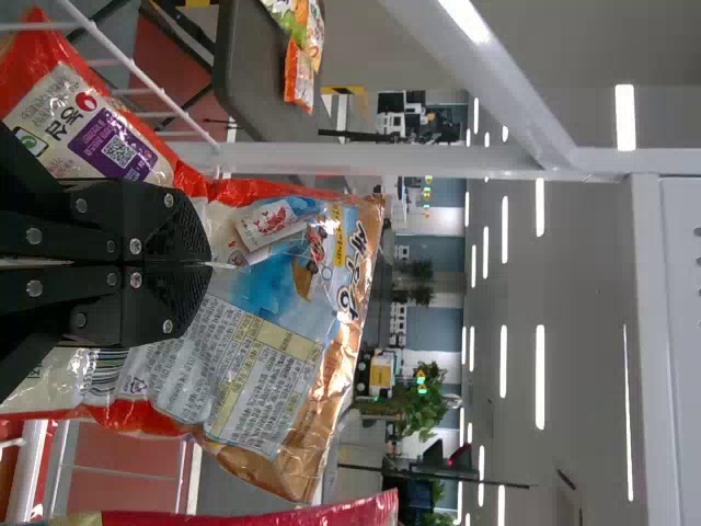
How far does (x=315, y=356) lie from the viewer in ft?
0.601

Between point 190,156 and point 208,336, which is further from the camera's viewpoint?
point 190,156

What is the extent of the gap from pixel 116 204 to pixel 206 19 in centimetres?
198.5

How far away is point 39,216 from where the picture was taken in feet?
0.342

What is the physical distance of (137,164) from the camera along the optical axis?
16.4cm

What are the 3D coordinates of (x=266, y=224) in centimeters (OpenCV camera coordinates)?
(-3.8, -1.6, 18.4)

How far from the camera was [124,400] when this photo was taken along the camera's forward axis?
169 millimetres

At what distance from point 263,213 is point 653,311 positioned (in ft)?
0.655

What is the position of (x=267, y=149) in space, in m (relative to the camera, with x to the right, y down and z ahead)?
(-0.057, -0.072, 0.281)

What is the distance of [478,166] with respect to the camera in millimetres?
260

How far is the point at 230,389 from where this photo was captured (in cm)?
17.9

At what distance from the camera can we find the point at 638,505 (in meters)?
0.211

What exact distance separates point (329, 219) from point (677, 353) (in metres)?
0.186

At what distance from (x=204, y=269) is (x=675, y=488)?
237mm

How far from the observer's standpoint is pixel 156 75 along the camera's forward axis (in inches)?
68.30

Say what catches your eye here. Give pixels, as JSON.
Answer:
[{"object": "leafy plant", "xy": [422, 407]}]

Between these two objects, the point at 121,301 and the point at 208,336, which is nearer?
the point at 121,301
